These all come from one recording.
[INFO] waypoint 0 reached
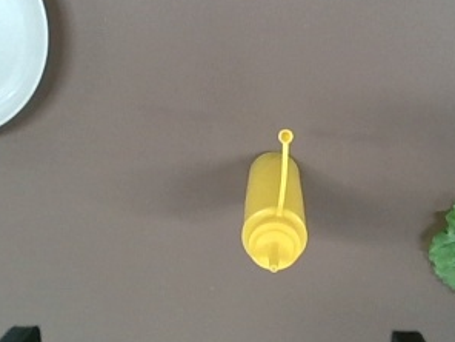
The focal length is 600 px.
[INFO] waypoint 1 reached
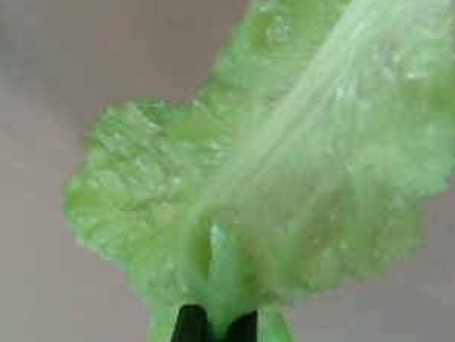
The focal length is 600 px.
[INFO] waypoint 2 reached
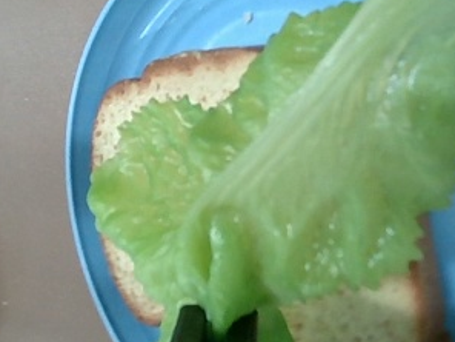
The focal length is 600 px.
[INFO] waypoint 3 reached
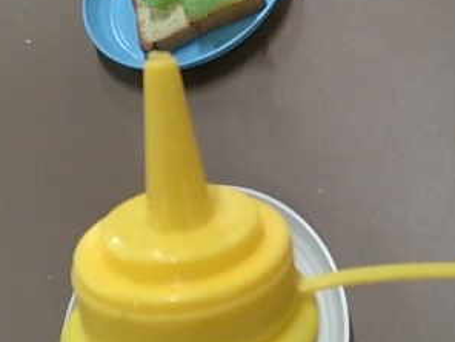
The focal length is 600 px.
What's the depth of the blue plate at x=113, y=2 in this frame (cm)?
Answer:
56.1 centimetres
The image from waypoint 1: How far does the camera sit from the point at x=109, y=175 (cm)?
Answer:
14.7 centimetres
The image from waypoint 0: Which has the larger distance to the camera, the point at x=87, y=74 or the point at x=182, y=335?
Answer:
the point at x=182, y=335
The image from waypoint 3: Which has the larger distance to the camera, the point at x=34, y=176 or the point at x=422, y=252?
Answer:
the point at x=34, y=176
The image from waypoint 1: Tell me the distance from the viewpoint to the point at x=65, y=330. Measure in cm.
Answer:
30.5 centimetres
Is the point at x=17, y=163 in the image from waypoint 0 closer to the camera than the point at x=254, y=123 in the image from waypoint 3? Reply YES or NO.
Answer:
NO
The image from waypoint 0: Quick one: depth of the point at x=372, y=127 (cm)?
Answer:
54.7 centimetres
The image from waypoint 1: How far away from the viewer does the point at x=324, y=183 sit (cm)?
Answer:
13.2 centimetres
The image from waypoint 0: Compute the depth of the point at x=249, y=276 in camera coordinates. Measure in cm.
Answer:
60.7 centimetres
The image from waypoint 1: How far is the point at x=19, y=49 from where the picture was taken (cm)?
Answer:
22.5 centimetres
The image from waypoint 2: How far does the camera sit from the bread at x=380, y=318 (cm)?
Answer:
18.2 centimetres
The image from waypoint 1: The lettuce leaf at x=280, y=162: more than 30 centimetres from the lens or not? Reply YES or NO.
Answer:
NO
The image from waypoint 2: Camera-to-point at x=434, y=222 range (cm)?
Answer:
17.9 centimetres
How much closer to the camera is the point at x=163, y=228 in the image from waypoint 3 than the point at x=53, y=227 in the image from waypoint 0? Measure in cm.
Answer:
50.2 centimetres
